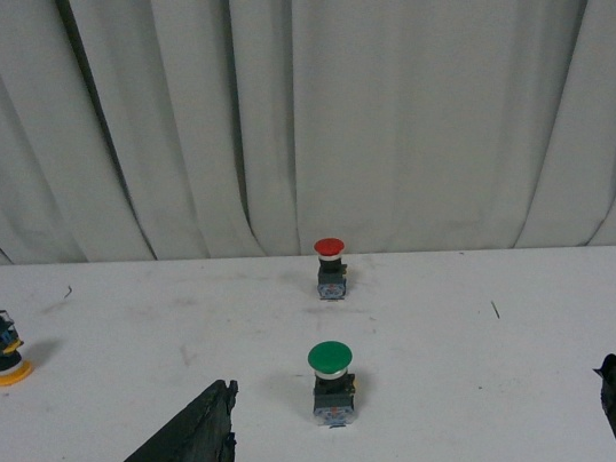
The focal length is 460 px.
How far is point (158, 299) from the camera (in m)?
0.614
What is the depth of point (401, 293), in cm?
61.0
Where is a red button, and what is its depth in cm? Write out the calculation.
Position in the image: (328, 246)
Edge pixels: (314, 247), (344, 247)
Size in the image = 344 - 314 = 30 px
True size ≈ 3.7 cm
Distance = focal length × true size / size in the image = 460 × 3.7 / 30 = 56.7 cm
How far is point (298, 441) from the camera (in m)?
0.407
